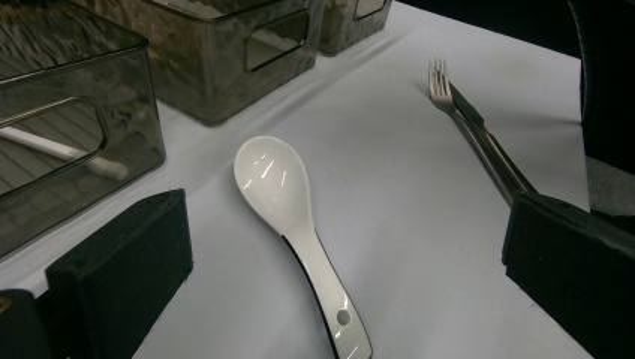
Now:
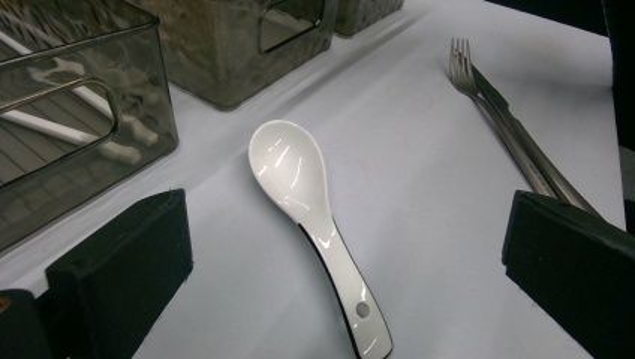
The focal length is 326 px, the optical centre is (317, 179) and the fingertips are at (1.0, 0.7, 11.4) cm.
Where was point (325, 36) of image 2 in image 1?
[310, 55]
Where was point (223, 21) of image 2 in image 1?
[211, 41]
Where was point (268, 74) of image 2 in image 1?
[254, 91]
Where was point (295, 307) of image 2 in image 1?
[281, 314]
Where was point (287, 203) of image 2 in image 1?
[271, 216]
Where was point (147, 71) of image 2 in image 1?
[136, 89]
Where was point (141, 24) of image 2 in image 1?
[130, 46]
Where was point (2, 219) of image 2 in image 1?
out of view
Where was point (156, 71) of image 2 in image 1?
[144, 89]
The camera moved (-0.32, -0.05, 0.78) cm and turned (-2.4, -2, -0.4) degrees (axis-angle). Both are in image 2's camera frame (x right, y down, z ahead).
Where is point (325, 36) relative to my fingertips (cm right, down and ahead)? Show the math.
Match in image 1: (310, 55)
Lens distortion: small
Corrected for the turn = (310, 55) rotated by (2.4, 2, 0.4) degrees = (322, 39)
Disparity in x = 322 - 325 = -3 px, too small to triangulate
Estimated depth ≈ 29.8 cm
Right of the camera = (x - centre x) · depth / focal length = (325 - 317) · 29.8 / 326 = 0.7 cm
Down from the camera = (y - centre y) · depth / focal length = (36 - 179) · 29.8 / 326 = -13.1 cm
Offset = (right, down, depth) - fingertips = (0.7, -13.1, 29.8) - (1.0, 0.7, 11.4) = (-0.3, -13.8, 18.4) cm
Between the fingers? no
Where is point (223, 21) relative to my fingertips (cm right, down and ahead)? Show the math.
Match in image 1: (211, 41)
Lens distortion: small
Corrected for the turn = (211, 41) rotated by (2.4, 2, 0.4) degrees = (223, 25)
Disparity in y = 25 - 21 = 4 px, too small to triangulate
Estimated depth ≈ 18.7 cm
Right of the camera = (x - centre x) · depth / focal length = (223 - 317) · 18.7 / 326 = -5.4 cm
Down from the camera = (y - centre y) · depth / focal length = (21 - 179) · 18.7 / 326 = -9.1 cm
Offset = (right, down, depth) - fingertips = (-5.4, -9.1, 18.7) - (1.0, 0.7, 11.4) = (-6.4, -9.8, 7.3) cm
Between the fingers? no
